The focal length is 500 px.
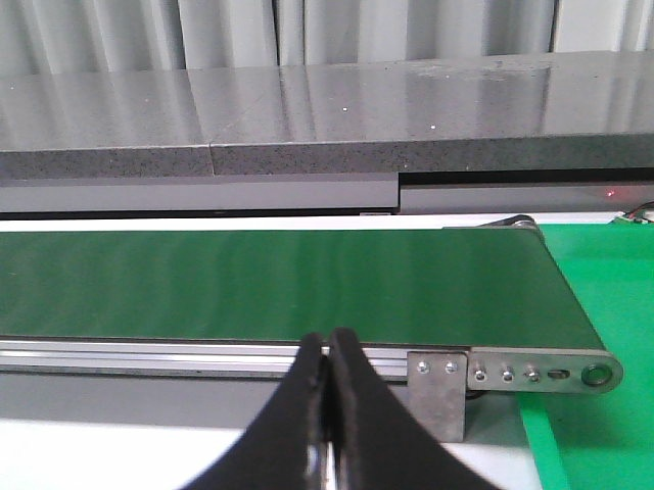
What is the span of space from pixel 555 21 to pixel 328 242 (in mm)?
924

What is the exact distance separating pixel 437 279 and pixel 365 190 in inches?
10.67

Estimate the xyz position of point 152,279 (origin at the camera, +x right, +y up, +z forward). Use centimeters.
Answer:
(-12.7, -3.4, 37.6)

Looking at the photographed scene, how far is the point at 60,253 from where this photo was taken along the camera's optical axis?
423 millimetres

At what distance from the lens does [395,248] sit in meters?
0.397

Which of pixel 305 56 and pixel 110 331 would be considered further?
pixel 305 56

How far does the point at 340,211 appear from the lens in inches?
24.87

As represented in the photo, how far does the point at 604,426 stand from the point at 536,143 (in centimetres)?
32.3

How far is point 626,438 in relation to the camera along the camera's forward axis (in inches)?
12.03

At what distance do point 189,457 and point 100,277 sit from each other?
0.152m

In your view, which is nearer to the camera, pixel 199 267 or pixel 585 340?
pixel 585 340

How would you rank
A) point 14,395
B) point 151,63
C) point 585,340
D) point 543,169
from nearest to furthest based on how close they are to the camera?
point 585,340 → point 14,395 → point 543,169 → point 151,63

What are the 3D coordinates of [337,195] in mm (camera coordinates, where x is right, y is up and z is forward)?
(17, 46, 617)

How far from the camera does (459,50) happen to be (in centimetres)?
111.6

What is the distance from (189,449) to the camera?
322mm

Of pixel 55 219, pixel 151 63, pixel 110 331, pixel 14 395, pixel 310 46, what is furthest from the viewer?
pixel 151 63

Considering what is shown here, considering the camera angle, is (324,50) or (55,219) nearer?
(55,219)

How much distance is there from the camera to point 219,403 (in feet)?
1.168

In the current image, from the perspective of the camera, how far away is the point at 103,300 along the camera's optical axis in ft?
1.161

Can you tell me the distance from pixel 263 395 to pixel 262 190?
12.35 inches

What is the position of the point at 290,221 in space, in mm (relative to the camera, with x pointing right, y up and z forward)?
(-41, 15, 623)

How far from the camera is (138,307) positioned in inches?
13.51

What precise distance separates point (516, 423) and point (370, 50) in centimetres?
98.4
